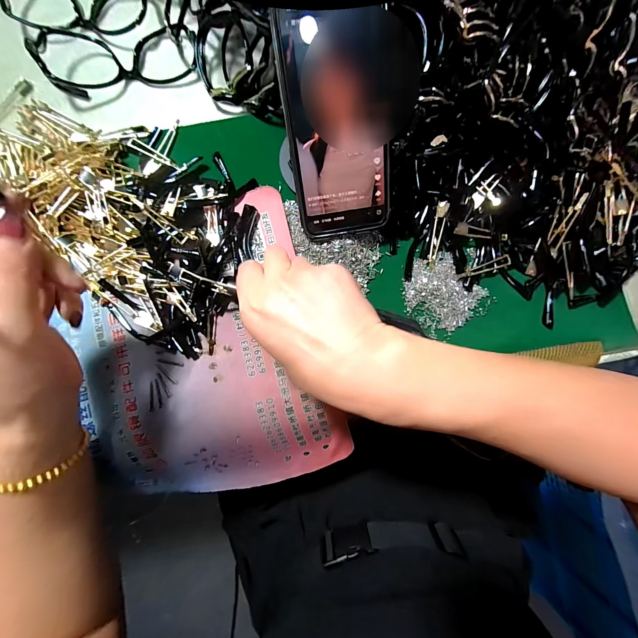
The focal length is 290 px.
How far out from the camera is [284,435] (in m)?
0.273

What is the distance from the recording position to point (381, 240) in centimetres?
28.5

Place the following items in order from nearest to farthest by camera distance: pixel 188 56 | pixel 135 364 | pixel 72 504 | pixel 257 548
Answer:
pixel 72 504 → pixel 135 364 → pixel 188 56 → pixel 257 548

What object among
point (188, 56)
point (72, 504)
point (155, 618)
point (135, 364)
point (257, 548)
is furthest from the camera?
point (155, 618)

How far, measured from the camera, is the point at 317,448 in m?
0.290

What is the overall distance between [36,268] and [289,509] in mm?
346

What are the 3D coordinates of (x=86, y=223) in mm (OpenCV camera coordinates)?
(-212, -87, 268)

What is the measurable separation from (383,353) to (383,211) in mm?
151

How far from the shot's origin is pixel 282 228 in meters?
0.279

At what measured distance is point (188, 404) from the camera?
10.31 inches

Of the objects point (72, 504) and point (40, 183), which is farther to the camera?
point (40, 183)

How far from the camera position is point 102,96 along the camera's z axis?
302 mm

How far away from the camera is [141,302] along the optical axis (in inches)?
10.72

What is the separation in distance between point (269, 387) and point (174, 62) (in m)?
0.347

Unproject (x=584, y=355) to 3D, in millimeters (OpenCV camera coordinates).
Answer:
(249, 34, 275)

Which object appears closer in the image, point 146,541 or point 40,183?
point 40,183

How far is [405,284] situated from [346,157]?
0.122m

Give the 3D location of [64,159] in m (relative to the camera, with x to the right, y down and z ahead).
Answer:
(-0.241, -0.151, 0.279)

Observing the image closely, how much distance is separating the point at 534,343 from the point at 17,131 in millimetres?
543

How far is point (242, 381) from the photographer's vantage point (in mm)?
269

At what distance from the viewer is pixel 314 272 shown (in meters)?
0.193

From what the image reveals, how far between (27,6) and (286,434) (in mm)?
505
